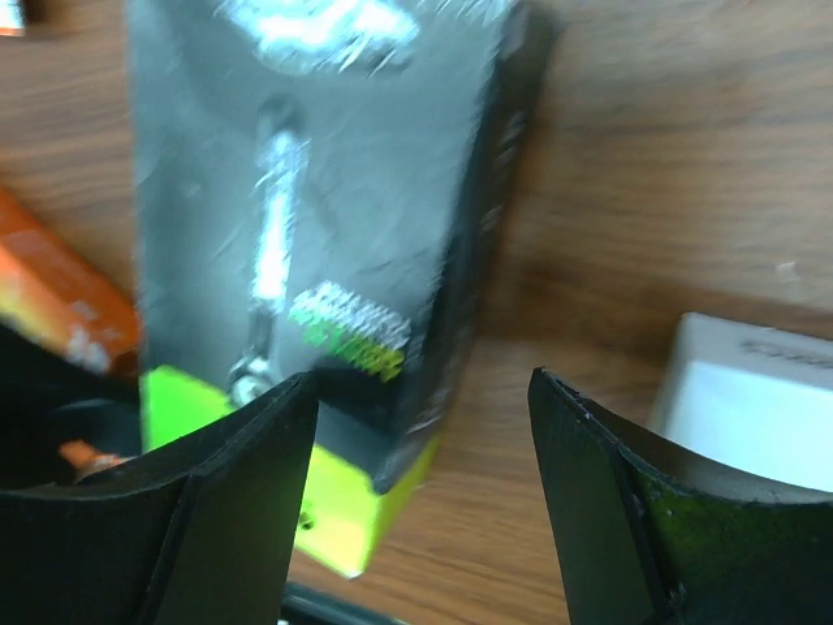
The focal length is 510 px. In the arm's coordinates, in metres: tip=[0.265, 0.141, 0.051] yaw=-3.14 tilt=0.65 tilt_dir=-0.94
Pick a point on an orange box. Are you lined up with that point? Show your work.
Orange box: at (59, 302)
Spot straight below the gripper: (422, 382)
Gap right in the picture: about -0.194 m
Gap up in the picture: about -0.008 m (measured parallel to the ground, though from here the point appears above the landing spot)
Picture right, in the arm's axes = (cos(yaw), sin(yaw)) = (cos(-3.14), sin(-3.14)) = (-1.000, -0.002)
Picture up, in the arm's axes = (-sin(yaw), cos(yaw)) = (0.002, -1.000)
Move = gap right * picture right + gap up * picture up = -0.194 * (-1.000, -0.002) + (-0.008) * (0.002, -1.000) = (0.194, 0.008) m
Target = tip + move = (0.265, 0.141) + (0.194, 0.008) = (0.459, 0.149) m
Distance to move = sqrt(0.194^2 + 0.008^2) = 0.194 m
Lined up (within 0.02 m)? 0.194 >= 0.02, so no
